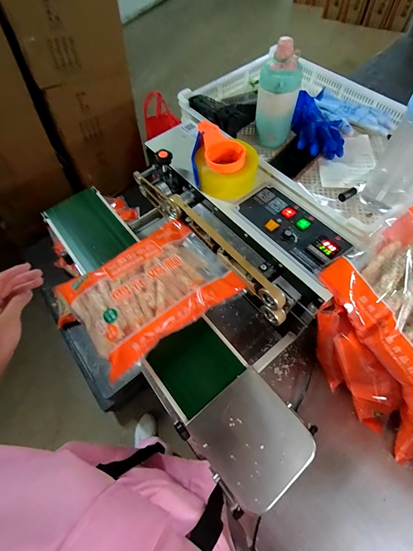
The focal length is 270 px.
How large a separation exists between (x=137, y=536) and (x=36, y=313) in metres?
1.316

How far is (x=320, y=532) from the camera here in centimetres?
50.1

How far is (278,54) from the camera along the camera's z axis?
1.769 ft

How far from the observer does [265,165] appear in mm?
600

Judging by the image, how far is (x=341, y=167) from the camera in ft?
2.039

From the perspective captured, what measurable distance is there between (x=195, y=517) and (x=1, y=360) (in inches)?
13.88

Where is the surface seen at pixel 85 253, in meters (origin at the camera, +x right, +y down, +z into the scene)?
(-0.365, -0.066, 0.831)

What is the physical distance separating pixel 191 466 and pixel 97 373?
2.476 feet

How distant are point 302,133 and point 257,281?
39.5cm

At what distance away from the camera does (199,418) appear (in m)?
0.464

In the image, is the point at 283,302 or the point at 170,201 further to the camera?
the point at 170,201

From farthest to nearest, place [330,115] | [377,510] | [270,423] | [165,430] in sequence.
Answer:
[165,430]
[330,115]
[377,510]
[270,423]

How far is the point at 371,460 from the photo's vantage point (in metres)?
0.546

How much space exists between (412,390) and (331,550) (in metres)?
0.335

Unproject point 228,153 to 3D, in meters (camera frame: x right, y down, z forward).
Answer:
(0.045, -0.252, 0.570)

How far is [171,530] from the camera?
0.766 feet

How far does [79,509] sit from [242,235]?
17.29 inches

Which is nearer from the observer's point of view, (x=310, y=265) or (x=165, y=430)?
(x=310, y=265)

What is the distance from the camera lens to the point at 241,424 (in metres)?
0.455

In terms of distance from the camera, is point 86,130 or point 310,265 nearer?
point 310,265

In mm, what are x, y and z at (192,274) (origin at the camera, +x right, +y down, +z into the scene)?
(-28, -3, 529)

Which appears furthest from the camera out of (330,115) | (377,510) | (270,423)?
(330,115)

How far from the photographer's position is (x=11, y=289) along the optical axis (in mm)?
439
